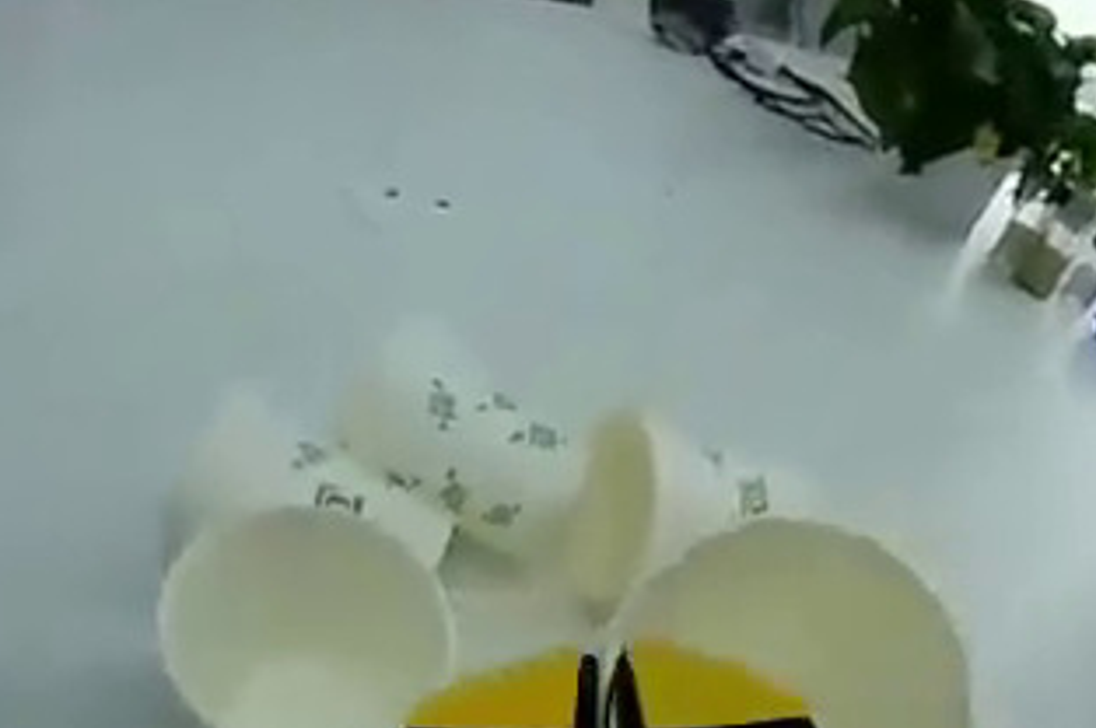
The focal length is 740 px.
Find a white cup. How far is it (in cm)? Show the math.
Position in the image: (425, 418)
Endpoints: (373, 372), (562, 517)
Size in pixels = sqrt((562 - 373)**2 + (517 - 372)**2) = 238 px
Physical size ~ 8.4 cm
Depth = focal length * physical size / size in pixels = 740 * 8.4 / 238 = 26.1 cm
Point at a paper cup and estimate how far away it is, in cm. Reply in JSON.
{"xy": [807, 603], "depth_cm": 12.6}
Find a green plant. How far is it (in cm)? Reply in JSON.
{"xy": [964, 68], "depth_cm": 62.0}
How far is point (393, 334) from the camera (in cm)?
37.7
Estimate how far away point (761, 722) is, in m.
0.08
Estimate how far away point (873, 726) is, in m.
0.11
